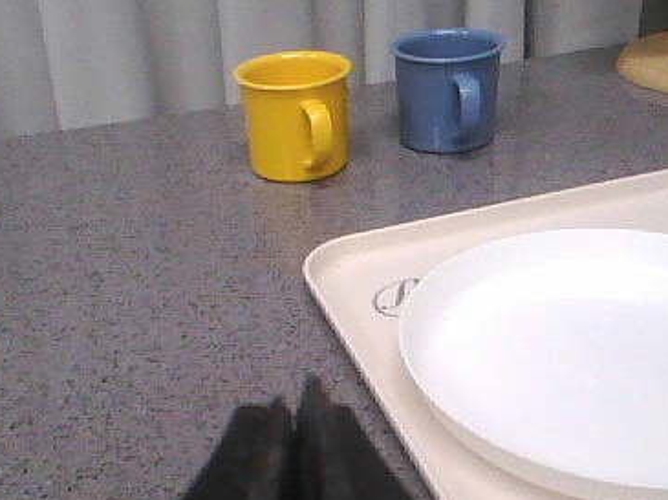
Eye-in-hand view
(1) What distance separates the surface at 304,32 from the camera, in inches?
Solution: Looks like 29.7 inches.
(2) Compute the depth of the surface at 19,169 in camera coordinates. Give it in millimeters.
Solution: Maybe 652 millimeters.
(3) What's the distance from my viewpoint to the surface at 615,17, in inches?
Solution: Roughly 32.8 inches.
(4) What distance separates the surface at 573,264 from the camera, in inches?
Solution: Close to 18.3 inches.
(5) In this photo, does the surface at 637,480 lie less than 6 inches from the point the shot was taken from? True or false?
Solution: False
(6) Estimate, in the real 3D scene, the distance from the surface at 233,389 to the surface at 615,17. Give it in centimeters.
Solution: It's about 59.3 centimeters.
